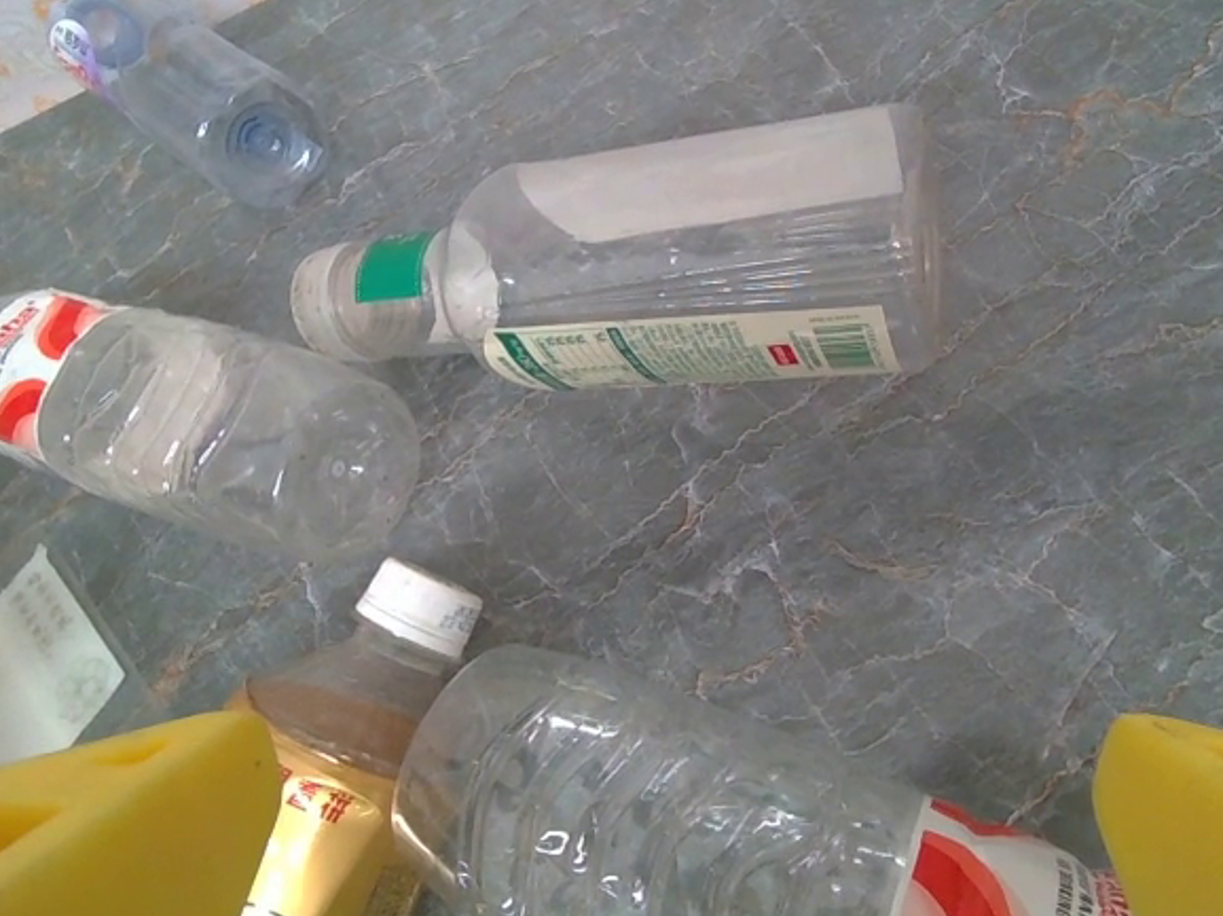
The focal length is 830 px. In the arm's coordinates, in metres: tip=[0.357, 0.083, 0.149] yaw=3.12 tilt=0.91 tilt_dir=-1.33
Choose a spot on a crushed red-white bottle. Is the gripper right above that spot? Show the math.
Crushed red-white bottle: pixel (633, 788)
Where the gripper would land: (820, 772)
Offset right in the image ≈ -0.037 m
Offset up in the image ≈ -0.003 m
Image right, in the arm's axes = (cos(yaw), sin(yaw)) = (cos(3.12), sin(3.12)) = (-1.000, 0.022)
Image up, in the arm's axes = (-sin(yaw), cos(yaw)) = (-0.022, -1.000)
Move = offset right * image right + offset up * image up = -0.037 * (-1.000, 0.022) + (-0.003) * (-0.022, -1.000) = (0.037, 0.002) m
Goal = tip + move = (0.357, 0.083) + (0.037, 0.002) = (0.394, 0.085) m
Distance to move = sqrt(0.037^2 + 0.002^2) = 0.037 m
Lined up (within 0.02 m)? 0.037 >= 0.02, so no
